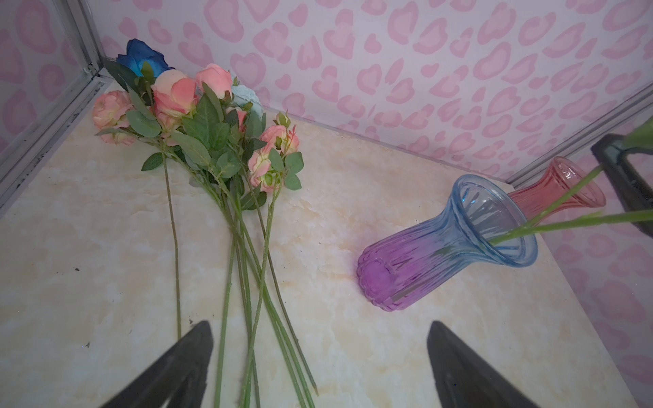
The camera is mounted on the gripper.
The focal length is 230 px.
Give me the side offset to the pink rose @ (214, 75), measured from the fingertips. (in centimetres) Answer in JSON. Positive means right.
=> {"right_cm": -15.6}
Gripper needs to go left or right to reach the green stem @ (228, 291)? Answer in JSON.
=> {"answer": "left"}
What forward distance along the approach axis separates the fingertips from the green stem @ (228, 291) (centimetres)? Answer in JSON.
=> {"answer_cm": 16.9}
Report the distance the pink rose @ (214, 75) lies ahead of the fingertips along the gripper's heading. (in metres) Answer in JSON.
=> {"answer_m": 0.343}
